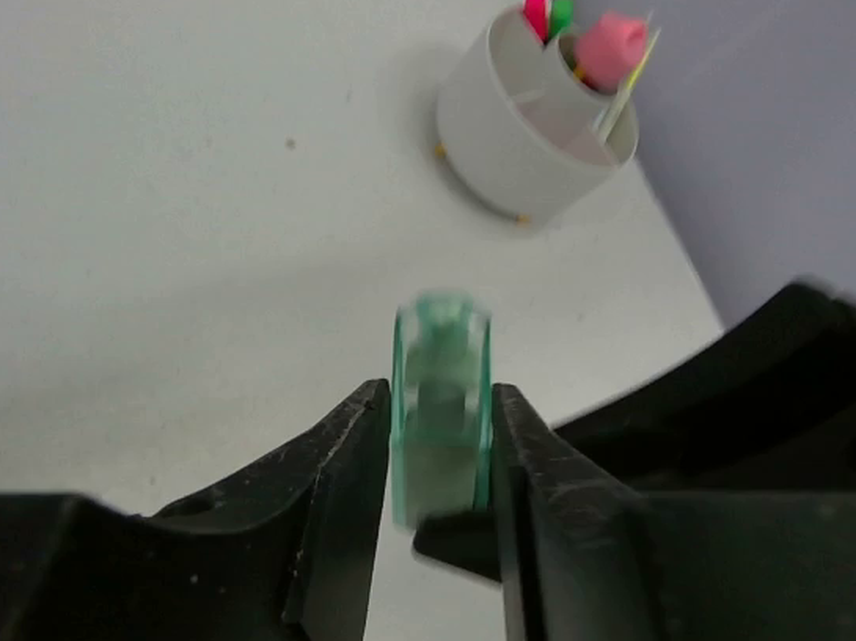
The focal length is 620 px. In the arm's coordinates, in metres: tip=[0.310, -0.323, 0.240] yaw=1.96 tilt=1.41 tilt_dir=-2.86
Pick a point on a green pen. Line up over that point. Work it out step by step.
Green pen: at (561, 11)
Going straight down, the gripper lands at: (438, 397)
Gap right in the image ≈ 0.152 m
Gap up in the image ≈ 0.372 m
Image right, in the arm's axes = (cos(yaw), sin(yaw)) = (cos(1.96), sin(1.96)) = (-0.379, 0.925)
Image up, in the arm's axes = (-sin(yaw), cos(yaw)) = (-0.925, -0.379)
Move = gap right · image right + gap up · image up = 0.152 · (-0.379, 0.925) + 0.372 · (-0.925, -0.379) = (-0.402, 0.000) m
Goal = tip + move = (0.310, -0.323) + (-0.402, 0.000) = (-0.092, -0.323) m
Distance to move = √((-0.402)² + 0.000²) = 0.402 m
Lined up to begin with (within 0.02 m)? 0.402 ≥ 0.02, so no
